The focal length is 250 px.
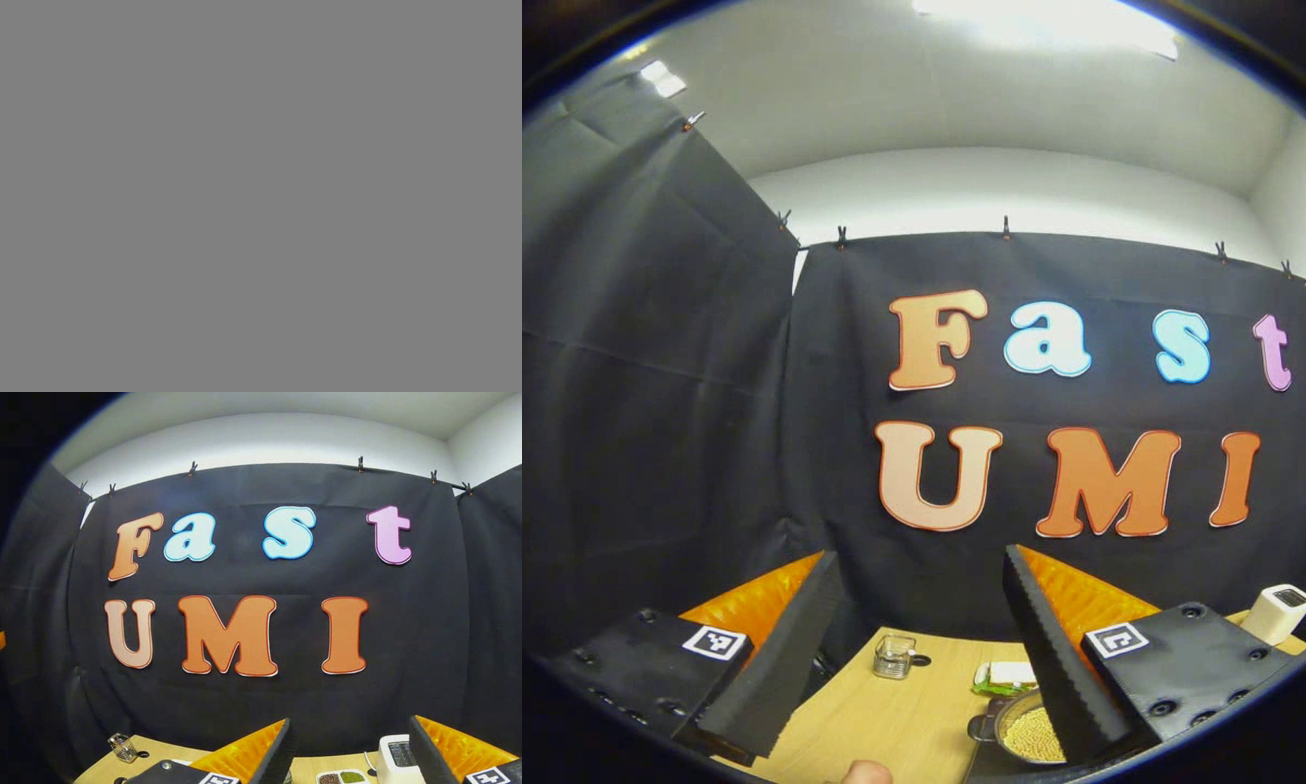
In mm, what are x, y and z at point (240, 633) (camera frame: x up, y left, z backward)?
(-170, 75, -813)

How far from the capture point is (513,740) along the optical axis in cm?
29.4

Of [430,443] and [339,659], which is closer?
[339,659]

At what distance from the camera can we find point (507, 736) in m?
0.331

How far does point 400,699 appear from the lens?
28.15 inches

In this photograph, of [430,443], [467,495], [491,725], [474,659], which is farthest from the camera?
[430,443]

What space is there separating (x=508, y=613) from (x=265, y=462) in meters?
1.303

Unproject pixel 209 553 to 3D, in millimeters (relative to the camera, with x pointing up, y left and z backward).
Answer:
(145, 201, -896)

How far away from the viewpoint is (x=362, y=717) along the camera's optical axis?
0.721 m

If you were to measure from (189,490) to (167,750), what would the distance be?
117.6 centimetres

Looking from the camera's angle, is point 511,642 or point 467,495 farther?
point 467,495

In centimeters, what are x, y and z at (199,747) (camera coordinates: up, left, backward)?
(-68.8, 32.3, -75.9)

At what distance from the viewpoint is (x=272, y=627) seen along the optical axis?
80.9 centimetres

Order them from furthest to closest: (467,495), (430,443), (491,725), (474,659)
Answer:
1. (430,443)
2. (467,495)
3. (474,659)
4. (491,725)

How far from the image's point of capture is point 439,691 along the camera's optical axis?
68.9cm

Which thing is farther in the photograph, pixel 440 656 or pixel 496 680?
pixel 440 656

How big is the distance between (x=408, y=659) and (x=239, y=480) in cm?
108.9

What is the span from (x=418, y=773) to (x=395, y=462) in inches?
62.74

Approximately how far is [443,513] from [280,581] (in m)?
0.837

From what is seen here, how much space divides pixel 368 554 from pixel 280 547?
33.0cm

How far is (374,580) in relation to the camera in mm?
813

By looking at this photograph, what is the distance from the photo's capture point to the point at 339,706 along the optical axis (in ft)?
2.439

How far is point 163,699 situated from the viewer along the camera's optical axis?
80.8 centimetres
